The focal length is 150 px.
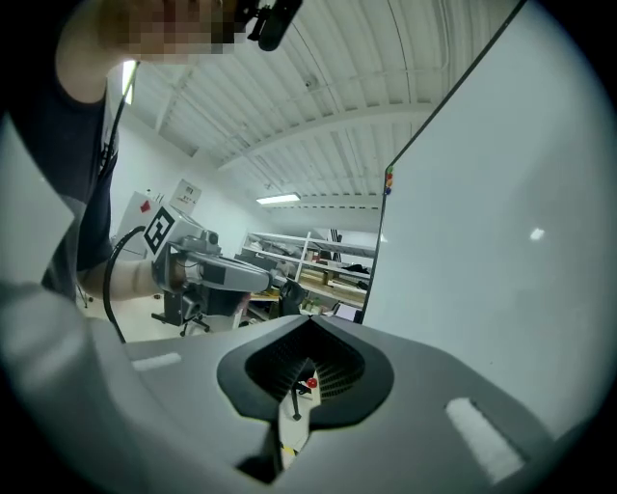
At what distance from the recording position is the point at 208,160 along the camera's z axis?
7.580ft

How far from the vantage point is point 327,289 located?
2171 millimetres

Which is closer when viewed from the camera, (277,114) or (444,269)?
(444,269)

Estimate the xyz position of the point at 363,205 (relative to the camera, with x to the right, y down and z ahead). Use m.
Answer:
(0.962, -0.765, 2.569)

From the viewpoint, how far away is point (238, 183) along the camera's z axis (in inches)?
118.85

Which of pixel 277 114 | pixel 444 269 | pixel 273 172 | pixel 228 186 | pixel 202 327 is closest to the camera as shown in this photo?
pixel 444 269

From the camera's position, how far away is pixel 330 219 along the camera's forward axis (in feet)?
10.691

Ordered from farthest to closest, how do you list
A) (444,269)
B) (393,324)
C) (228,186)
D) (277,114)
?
(228,186), (277,114), (393,324), (444,269)

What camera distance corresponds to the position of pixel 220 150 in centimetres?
214.3

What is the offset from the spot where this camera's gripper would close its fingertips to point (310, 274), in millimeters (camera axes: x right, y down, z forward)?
(-13, 402, 2276)

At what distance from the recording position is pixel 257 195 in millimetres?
3536

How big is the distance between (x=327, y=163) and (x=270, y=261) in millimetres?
1861

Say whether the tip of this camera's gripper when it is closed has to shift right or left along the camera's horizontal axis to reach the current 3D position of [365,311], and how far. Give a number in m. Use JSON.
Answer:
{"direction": "right", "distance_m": 0.177}

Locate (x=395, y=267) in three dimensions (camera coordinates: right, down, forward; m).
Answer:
(0.219, 0.054, 0.350)

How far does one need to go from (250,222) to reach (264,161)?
1.685 meters

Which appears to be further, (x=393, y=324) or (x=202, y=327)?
(x=202, y=327)

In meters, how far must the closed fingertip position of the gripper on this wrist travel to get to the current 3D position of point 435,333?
0.240

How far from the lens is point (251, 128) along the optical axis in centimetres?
161.7

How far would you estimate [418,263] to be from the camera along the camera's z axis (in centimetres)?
27.0

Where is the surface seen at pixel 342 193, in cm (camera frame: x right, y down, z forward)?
(58.4, -102.5, 265.5)

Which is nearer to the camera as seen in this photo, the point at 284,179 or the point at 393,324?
the point at 393,324

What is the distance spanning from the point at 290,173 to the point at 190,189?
1.917m

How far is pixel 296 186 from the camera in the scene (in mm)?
2825

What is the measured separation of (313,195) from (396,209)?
2.786 metres

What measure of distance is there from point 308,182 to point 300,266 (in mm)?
1562

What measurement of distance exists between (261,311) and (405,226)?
10.068 feet

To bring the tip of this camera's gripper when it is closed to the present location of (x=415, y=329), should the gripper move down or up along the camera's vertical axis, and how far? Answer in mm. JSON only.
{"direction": "down", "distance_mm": 104}
